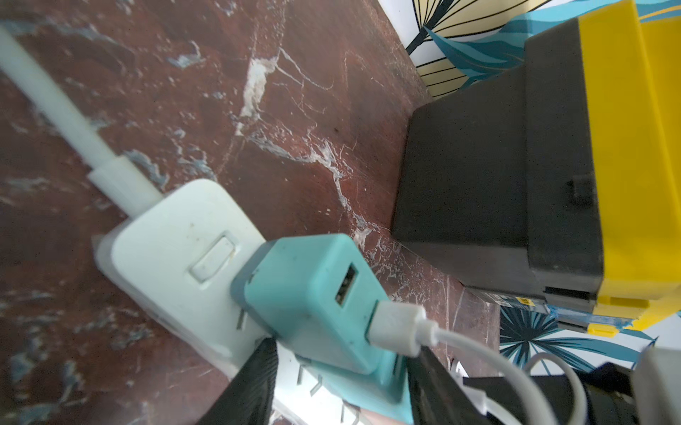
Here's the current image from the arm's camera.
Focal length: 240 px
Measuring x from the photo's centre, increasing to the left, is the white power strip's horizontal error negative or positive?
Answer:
Positive
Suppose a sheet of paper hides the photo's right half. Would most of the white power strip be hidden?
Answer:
No
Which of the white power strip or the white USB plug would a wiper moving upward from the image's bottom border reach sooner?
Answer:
The white USB plug
